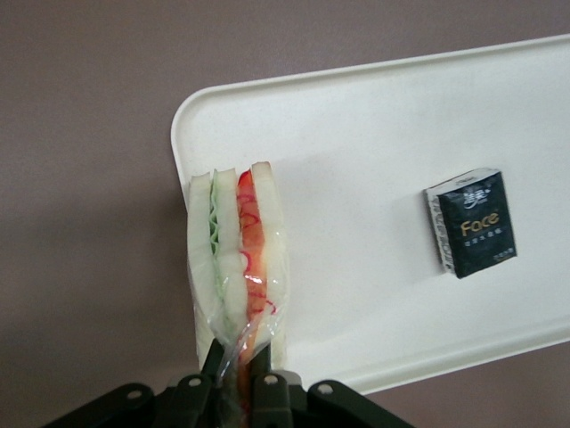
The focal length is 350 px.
Which sits closer to the camera, the cream tray located at [374, 161] or the sandwich located at [237, 267], in this frame? Use a full sentence. Between the cream tray located at [374, 161] and the sandwich located at [237, 267], the one closer to the camera is the sandwich.
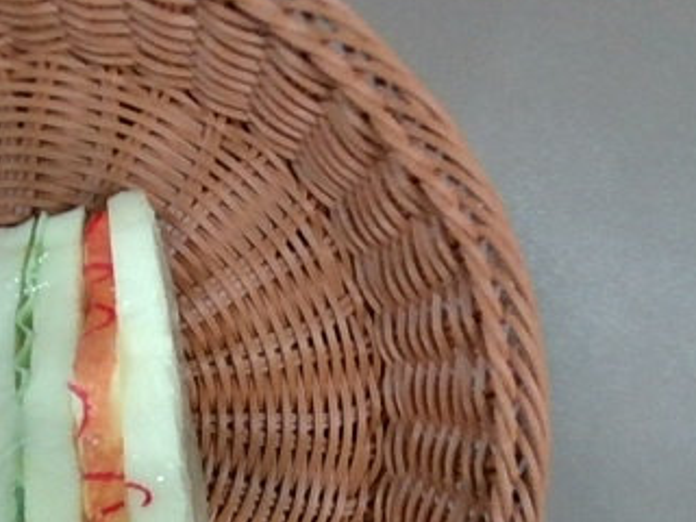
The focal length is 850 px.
Which sits closer to the camera, the basket located at [316, 177] or the sandwich located at [66, 503], in this frame? Use a full sentence. Between the basket located at [316, 177] and the sandwich located at [66, 503], the one closer to the camera is the sandwich.
